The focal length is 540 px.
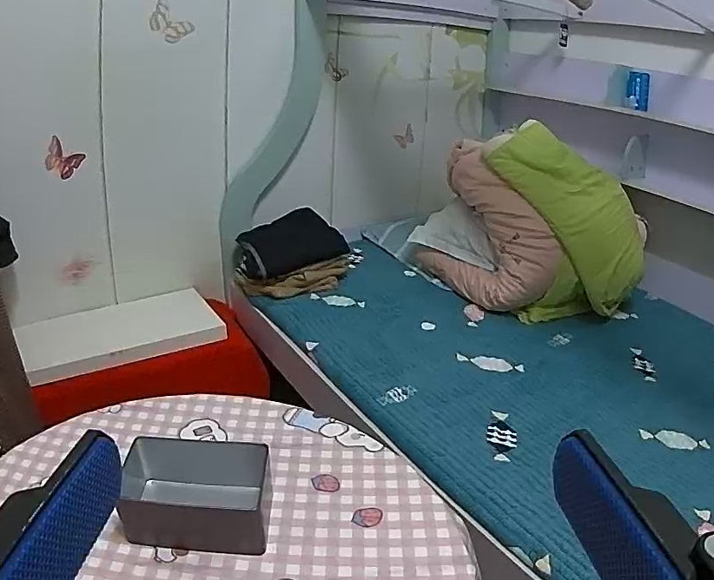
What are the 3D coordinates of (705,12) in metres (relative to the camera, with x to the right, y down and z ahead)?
(1.114, -0.868, 1.265)

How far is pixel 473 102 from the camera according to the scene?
6.872 feet

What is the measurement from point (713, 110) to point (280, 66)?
1.400 m

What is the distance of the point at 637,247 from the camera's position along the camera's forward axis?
144.8 cm

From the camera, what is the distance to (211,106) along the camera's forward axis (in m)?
1.545

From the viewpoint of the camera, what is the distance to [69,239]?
56.90 inches

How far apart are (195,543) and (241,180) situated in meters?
1.373

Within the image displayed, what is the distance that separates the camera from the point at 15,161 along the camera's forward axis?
1.273m

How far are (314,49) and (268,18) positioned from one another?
0.605ft

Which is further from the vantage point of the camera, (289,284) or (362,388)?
(289,284)

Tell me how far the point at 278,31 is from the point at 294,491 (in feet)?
4.800

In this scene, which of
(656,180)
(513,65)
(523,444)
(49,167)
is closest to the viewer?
(523,444)

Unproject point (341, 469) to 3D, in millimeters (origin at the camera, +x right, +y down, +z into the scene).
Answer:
(-16, 201, 579)

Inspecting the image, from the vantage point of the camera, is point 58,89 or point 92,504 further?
point 58,89

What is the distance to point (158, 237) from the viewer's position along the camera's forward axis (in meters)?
1.607

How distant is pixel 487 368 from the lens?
127.9 cm

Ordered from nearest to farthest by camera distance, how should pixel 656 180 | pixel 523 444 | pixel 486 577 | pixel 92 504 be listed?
pixel 92 504, pixel 486 577, pixel 523 444, pixel 656 180

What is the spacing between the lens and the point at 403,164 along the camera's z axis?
201.0 cm

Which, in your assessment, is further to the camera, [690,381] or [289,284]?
[289,284]

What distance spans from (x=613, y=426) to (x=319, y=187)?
1241 millimetres

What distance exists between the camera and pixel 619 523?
0.285ft

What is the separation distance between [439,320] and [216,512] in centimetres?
112.5

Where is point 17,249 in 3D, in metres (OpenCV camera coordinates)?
(-1.002, -0.118, 1.361)
